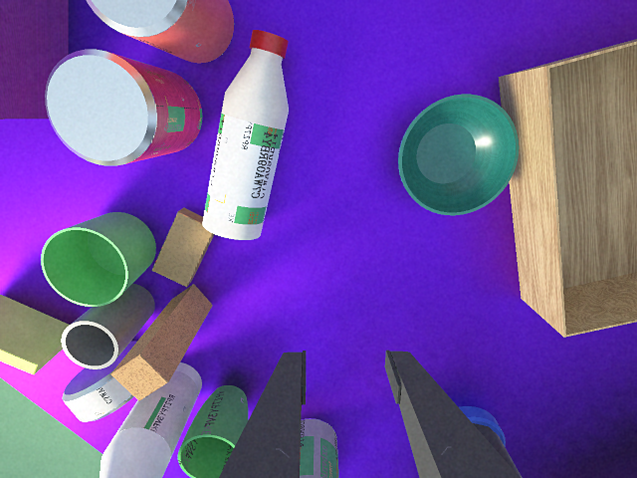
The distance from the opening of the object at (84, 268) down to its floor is 2.4 in.
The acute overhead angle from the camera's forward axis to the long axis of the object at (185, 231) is 28°.
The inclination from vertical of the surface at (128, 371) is 90°.
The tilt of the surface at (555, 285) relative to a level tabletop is 89°.
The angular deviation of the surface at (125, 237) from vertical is 2°.
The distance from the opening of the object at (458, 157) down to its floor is 1.3 in.
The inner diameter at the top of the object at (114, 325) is 1.7 in.
